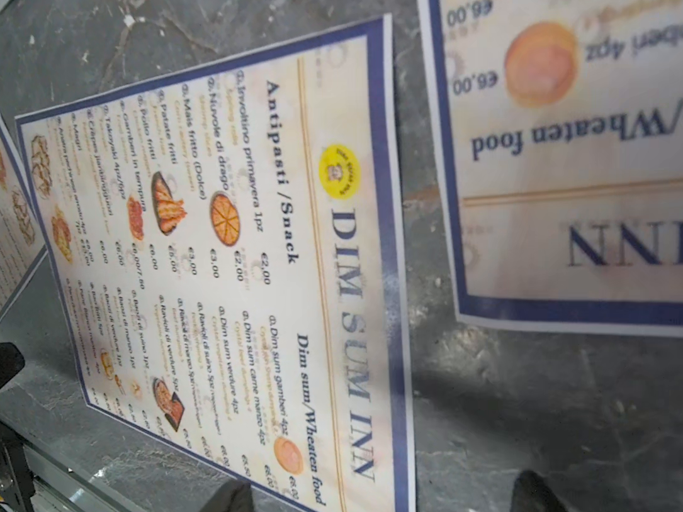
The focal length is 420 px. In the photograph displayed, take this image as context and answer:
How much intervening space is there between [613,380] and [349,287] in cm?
6.7

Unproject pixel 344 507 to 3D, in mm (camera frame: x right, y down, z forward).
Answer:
(1, 79, 139)

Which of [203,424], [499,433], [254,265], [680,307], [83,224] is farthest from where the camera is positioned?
[83,224]

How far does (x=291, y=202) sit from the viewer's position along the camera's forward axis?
0.410 ft

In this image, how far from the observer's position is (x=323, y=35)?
0.107m

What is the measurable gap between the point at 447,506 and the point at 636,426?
56 mm

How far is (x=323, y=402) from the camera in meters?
0.134

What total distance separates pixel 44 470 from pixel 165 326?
9.68 inches

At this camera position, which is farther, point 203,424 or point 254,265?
point 203,424

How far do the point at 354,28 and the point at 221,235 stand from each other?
0.077 meters

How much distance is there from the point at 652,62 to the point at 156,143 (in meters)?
0.147

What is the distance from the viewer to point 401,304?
0.360 feet

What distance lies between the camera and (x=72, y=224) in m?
0.209

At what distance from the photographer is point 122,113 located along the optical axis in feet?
0.543

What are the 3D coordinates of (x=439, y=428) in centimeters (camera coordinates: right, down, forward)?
(2.7, 4.3, 11.0)

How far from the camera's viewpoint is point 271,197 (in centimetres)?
12.9

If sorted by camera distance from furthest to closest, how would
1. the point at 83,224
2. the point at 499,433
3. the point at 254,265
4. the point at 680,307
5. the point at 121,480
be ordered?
the point at 121,480 → the point at 83,224 → the point at 254,265 → the point at 499,433 → the point at 680,307

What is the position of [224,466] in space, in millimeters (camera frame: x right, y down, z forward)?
(-48, 83, 179)

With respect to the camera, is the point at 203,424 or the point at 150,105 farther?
the point at 203,424

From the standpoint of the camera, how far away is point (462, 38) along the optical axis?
8.7 cm

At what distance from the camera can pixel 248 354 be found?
152 mm

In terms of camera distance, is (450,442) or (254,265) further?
(254,265)

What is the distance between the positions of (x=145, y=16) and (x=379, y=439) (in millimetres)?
146
